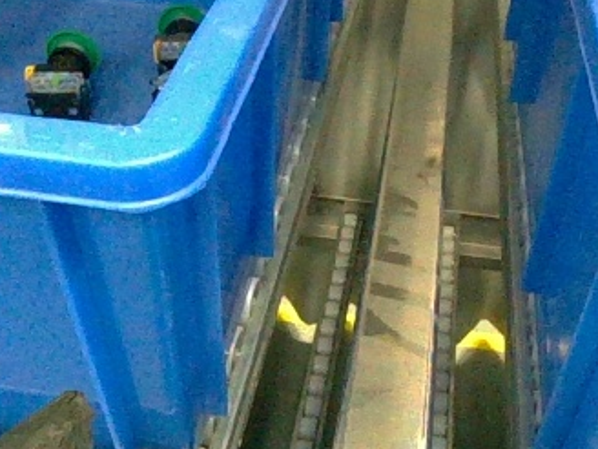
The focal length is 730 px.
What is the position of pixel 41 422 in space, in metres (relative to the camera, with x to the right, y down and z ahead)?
(-0.032, 0.025, 0.091)

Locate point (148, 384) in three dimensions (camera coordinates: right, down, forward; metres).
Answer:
(-0.052, 0.056, 0.253)

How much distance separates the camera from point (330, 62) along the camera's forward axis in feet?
1.67

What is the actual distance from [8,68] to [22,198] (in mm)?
398

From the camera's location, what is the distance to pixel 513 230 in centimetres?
38.2

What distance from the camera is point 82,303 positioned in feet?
0.70

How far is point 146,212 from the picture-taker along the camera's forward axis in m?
0.19

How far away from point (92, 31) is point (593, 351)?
0.48 m

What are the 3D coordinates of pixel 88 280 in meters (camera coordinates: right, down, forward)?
(-0.061, 0.016, 0.214)

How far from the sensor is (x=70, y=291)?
206 mm

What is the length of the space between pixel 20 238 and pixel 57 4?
47.3 centimetres

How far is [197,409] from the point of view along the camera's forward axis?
0.921 ft

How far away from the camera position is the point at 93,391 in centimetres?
25.7

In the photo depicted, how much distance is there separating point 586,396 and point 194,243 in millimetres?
142

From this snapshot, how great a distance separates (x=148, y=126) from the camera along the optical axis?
0.602ft

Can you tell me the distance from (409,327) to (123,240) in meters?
0.17

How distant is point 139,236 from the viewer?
0.20m

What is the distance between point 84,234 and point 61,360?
0.07 meters
